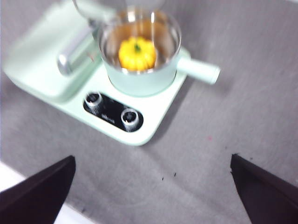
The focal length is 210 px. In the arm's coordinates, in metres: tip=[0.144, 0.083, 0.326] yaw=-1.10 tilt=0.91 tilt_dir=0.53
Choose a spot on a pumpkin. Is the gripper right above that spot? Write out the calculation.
Pumpkin: at (136, 53)
Where the gripper would land: (164, 212)
Error right in the image: about -0.045 m
Error up in the image: about 0.281 m
Image right, in the arm's axes = (cos(yaw), sin(yaw)) = (cos(-1.10), sin(-1.10)) = (0.454, -0.891)
Image up, in the arm's axes = (-sin(yaw), cos(yaw)) = (0.891, 0.454)
Move = error right * image right + error up * image up = -0.045 * (0.454, -0.891) + 0.281 * (0.891, 0.454) = (0.230, 0.168) m
New position = tip + move = (0.144, 0.083) + (0.230, 0.168) = (0.374, 0.251) m
Length of the move = sqrt(0.230^2 + 0.168^2) = 0.285 m
Lined up (within 0.02 m)? 0.285 >= 0.02, so no
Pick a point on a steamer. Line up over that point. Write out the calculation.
Steamer: at (139, 83)
Where the gripper would land: (164, 212)
Error right in the image: about -0.038 m
Error up in the image: about 0.207 m
Image right, in the arm's axes = (cos(yaw), sin(yaw)) = (cos(-1.10), sin(-1.10)) = (0.454, -0.891)
Image up, in the arm's axes = (-sin(yaw), cos(yaw)) = (0.891, 0.454)
Move = error right * image right + error up * image up = -0.038 * (0.454, -0.891) + 0.207 * (0.891, 0.454) = (0.167, 0.128) m
New position = tip + move = (0.144, 0.083) + (0.167, 0.128) = (0.311, 0.211) m
Length of the move = sqrt(0.167^2 + 0.128^2) = 0.210 m
Lined up already (within 0.02 m)? 0.210 >= 0.02, so no
